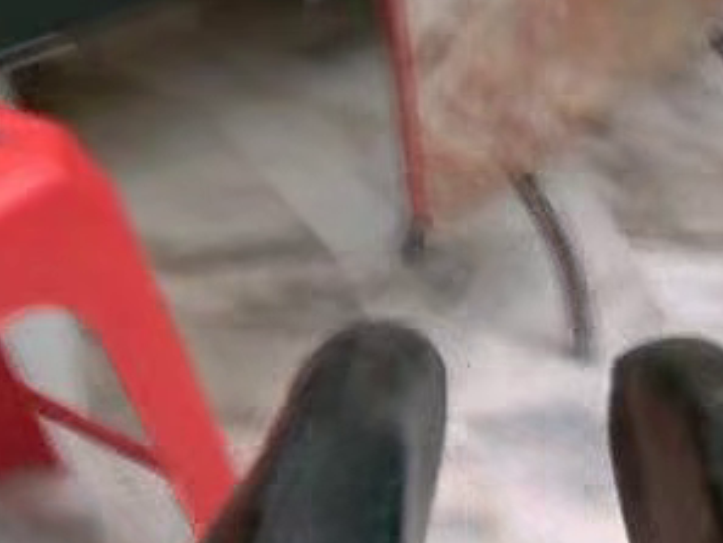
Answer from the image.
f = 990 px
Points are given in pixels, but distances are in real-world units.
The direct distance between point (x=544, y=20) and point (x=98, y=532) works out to 59.2 centimetres.
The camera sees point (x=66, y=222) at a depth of 54.3 centimetres.
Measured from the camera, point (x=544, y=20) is 84.5 centimetres away.
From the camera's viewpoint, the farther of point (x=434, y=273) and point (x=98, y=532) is point (x=434, y=273).
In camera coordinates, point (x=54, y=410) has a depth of 87.2 centimetres.
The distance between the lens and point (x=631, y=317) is 107.0 centimetres.
